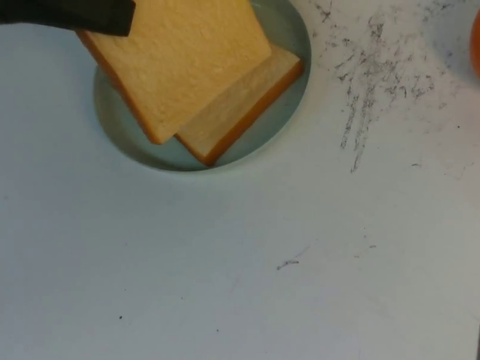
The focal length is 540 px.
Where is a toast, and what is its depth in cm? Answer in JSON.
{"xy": [208, 134], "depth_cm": 42.3}
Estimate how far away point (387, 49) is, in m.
0.451
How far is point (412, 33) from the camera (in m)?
0.452
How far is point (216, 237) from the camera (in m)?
0.418
